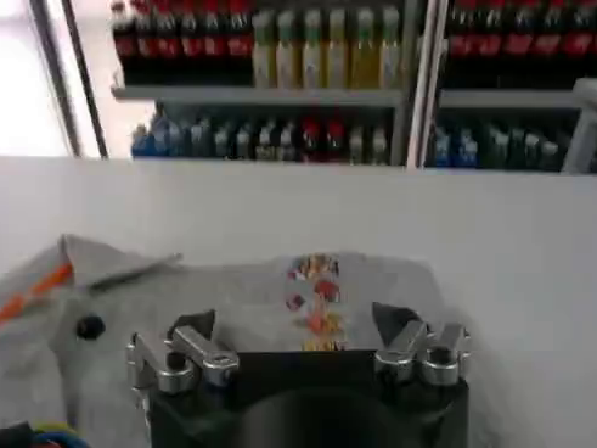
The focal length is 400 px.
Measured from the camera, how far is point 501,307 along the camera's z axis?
0.913 ft

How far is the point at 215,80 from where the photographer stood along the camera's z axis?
1.235 metres

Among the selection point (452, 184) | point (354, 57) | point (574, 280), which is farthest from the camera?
point (354, 57)

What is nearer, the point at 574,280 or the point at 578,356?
the point at 578,356

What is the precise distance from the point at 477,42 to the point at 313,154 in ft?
1.772

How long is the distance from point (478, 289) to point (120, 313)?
25.5cm

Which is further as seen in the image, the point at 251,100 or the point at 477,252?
the point at 251,100

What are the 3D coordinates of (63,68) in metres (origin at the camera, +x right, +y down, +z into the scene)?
(-1.138, -0.750, 1.910)

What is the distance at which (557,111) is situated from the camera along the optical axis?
1288 mm

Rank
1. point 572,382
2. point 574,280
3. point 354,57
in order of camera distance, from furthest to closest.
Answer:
point 354,57, point 574,280, point 572,382

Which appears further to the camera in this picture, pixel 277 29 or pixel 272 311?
pixel 277 29

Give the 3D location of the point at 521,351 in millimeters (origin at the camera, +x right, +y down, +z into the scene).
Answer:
(134, 77, 244)

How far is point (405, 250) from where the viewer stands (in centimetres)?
34.1

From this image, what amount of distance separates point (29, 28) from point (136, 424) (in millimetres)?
2302

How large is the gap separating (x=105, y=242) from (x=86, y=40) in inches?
75.05

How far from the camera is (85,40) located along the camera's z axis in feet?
6.052

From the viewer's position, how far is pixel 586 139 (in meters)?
0.973

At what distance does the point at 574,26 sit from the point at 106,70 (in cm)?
183.5

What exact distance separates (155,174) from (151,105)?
1.601 m

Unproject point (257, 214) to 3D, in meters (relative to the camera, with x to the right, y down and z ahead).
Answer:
(-0.041, -0.009, 0.395)

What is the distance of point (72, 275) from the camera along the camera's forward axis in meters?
0.305

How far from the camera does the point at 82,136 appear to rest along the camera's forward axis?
2060 mm

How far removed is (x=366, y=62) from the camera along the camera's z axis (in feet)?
3.782
